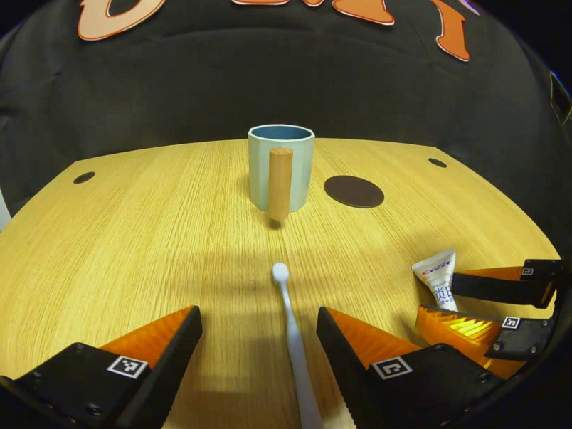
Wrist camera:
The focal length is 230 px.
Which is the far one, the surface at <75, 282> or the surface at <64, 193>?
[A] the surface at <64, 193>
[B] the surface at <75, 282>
A
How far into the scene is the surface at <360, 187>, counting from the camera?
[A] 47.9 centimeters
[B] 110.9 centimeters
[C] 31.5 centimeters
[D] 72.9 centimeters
C
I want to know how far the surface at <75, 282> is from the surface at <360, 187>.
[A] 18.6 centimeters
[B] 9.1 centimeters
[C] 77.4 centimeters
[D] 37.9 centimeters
D
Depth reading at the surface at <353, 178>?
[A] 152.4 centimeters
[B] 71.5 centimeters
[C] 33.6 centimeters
C
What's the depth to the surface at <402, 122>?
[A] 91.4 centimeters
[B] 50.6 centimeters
B
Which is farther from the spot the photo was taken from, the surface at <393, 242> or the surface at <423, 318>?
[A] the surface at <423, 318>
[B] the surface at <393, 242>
B
